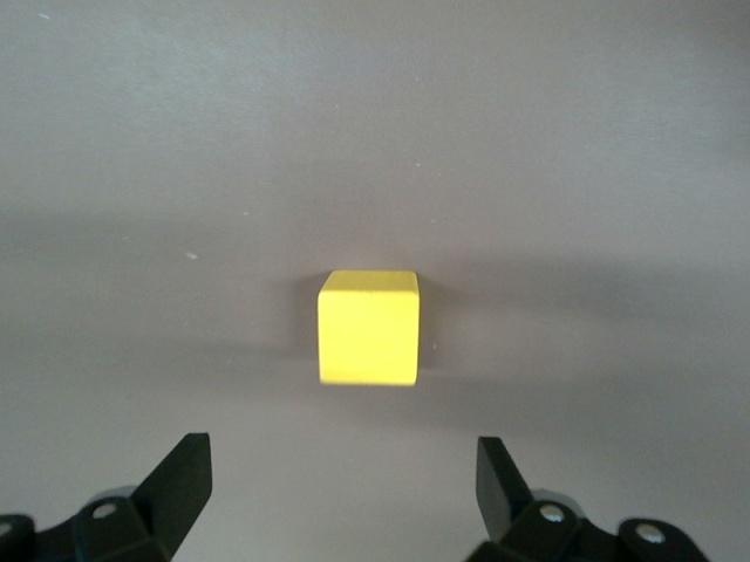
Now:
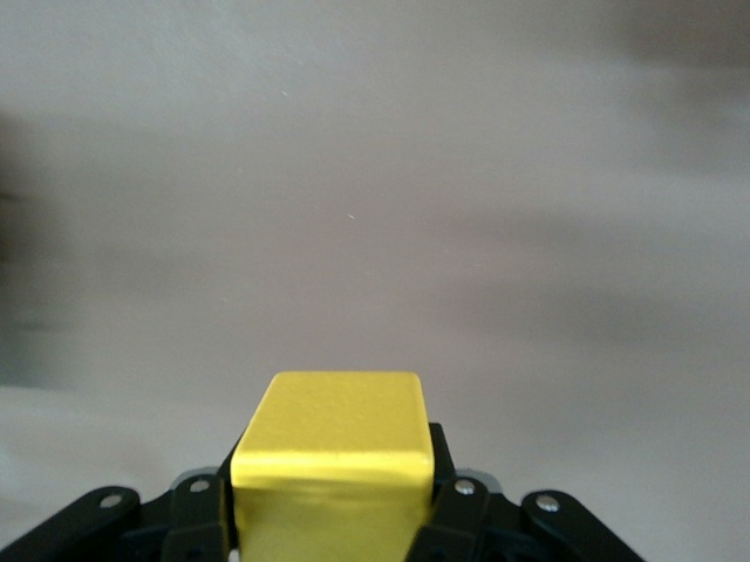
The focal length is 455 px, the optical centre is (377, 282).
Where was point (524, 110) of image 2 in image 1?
[503, 49]
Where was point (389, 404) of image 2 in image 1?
moved
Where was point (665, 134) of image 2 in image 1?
out of view
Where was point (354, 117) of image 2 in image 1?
[179, 64]
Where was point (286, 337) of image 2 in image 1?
[89, 471]
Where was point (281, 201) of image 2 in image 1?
[57, 226]
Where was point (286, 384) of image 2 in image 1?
moved
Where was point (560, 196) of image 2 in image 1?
[577, 216]
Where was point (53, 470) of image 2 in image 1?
out of view
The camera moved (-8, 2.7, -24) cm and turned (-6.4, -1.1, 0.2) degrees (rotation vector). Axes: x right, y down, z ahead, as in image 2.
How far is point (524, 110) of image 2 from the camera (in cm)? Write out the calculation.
In image 1: (503, 49)
Lens distortion: small
Without the rotation = (503, 49) rotated by (6.4, 1.1, -0.2) degrees = (520, -21)
Shift in y = -21 - 110 = -131 px
Pixels from centre = -21 - 282 = -303 px
Depth = (focal length * move down - pixels from centre * move ahead) / shift = (455 * 2.7 - (-303) * (-24)) / (-131) = (1228.5 - 7272) / (-131) = -6043.5 / (-131) = 46.1 cm
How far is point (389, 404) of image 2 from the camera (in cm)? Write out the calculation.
In image 1: it moved, so can't triangulate
Estimated depth ~ 13.8 cm
